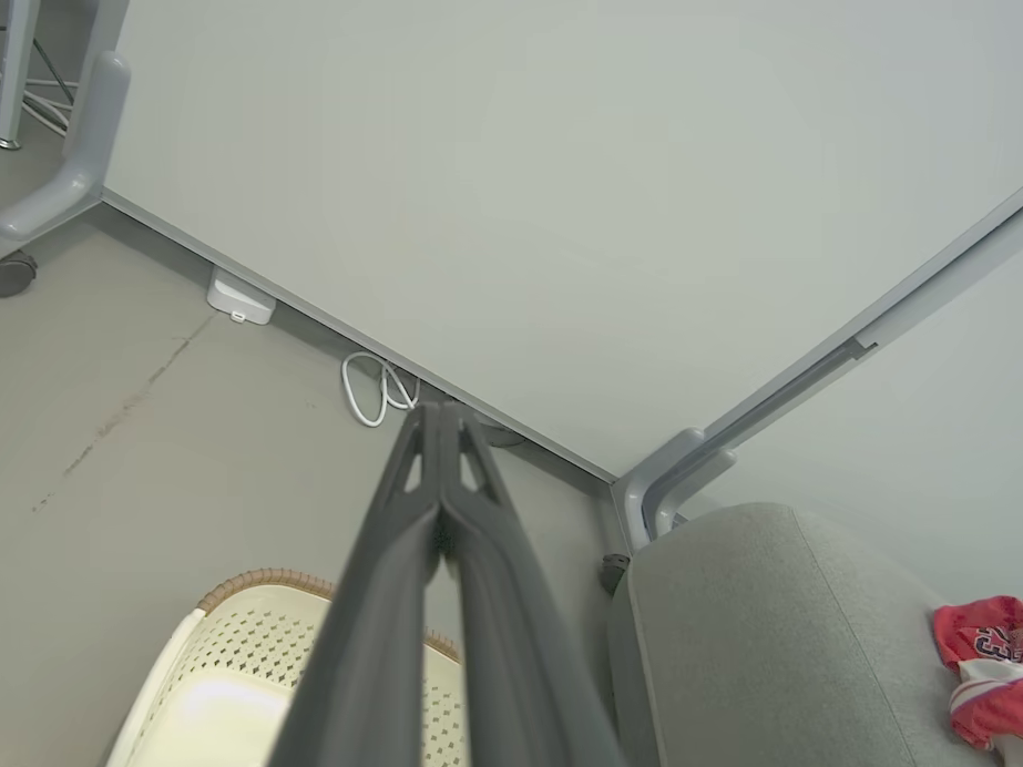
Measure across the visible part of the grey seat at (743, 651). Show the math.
Actual size ≈ 33.3 cm
Endpoints: (610, 651), (935, 651)
Apparent size = 935 − 610 = 325 px
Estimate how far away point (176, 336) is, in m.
0.70
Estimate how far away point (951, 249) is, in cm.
67.0
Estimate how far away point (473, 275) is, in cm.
73.7
